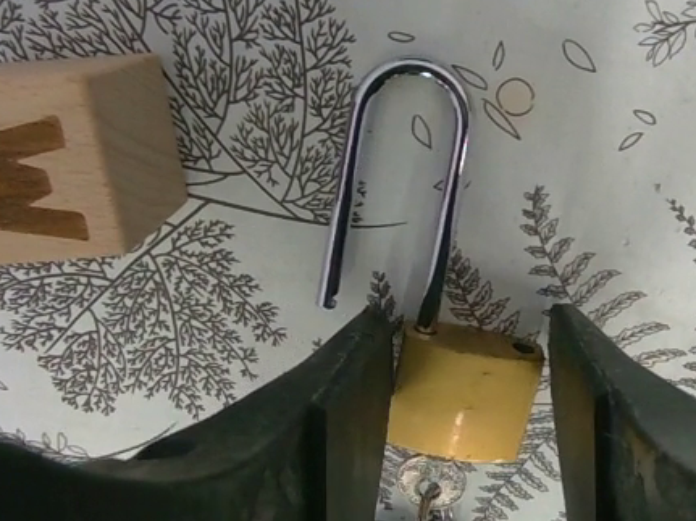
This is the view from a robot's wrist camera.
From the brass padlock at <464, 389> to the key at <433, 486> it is 0.04 m.
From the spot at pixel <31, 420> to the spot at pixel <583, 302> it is 0.13 m.
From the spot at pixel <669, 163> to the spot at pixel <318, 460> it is 0.09 m.
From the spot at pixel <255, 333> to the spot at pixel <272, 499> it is 0.09 m.
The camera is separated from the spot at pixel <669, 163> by 0.13 m.
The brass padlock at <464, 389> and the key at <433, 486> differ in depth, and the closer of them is the brass padlock.
